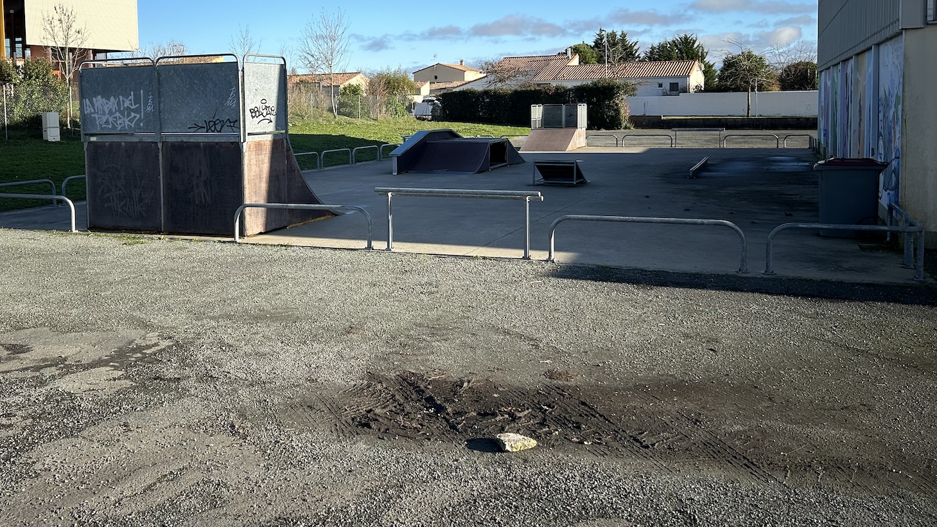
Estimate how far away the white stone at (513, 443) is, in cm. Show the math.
Opposite edges: (497, 442), (537, 442)
True size ≈ 21.1 cm
Size in the image = 537 − 497 = 40 px
Focal length ≈ 800 px
Depth = focal length × true size / size in the image = 800 × 21.1 / 40 = 422.0 cm
